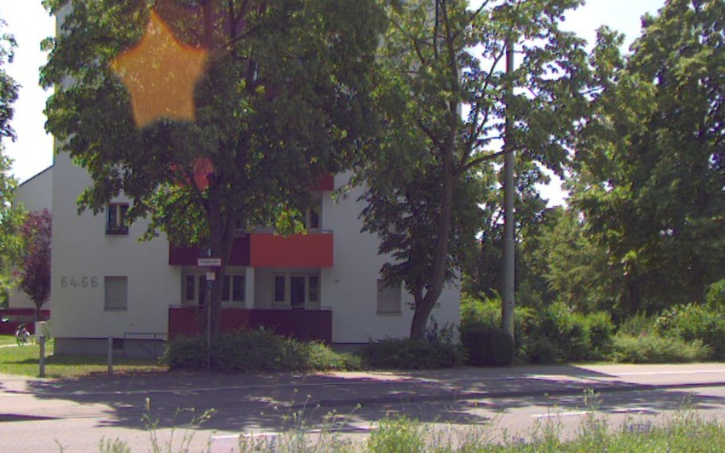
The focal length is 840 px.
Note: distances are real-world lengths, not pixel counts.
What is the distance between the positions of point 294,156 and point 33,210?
4213 centimetres

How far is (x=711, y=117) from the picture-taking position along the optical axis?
45.3 m

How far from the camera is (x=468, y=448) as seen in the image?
7.11 metres

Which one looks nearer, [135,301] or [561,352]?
[561,352]

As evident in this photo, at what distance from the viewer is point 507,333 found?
26004mm

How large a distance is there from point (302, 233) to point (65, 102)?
44.4 ft

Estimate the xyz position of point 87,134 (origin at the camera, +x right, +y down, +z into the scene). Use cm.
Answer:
(-652, -212, 1939)

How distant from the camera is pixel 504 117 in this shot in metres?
23.6

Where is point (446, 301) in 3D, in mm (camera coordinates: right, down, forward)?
(2899, 2584, 30933)

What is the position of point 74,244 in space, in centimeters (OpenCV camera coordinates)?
(-1064, 59, 2994)

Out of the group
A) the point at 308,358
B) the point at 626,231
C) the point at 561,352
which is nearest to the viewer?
the point at 308,358

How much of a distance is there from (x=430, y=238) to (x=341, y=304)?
6.51 m

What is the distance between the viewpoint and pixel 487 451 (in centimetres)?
731

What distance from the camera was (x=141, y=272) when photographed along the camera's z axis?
3008 cm

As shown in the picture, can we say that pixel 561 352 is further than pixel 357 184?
No

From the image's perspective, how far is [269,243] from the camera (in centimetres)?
3018

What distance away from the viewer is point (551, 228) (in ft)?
184

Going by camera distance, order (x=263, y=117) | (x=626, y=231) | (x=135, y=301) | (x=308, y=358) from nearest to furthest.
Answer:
(x=263, y=117) → (x=308, y=358) → (x=135, y=301) → (x=626, y=231)

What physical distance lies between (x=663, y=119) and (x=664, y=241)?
632cm

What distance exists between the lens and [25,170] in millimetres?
69387

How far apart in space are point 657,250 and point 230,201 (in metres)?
33.4

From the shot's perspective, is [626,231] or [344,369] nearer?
[344,369]

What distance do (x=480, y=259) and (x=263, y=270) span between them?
120 ft
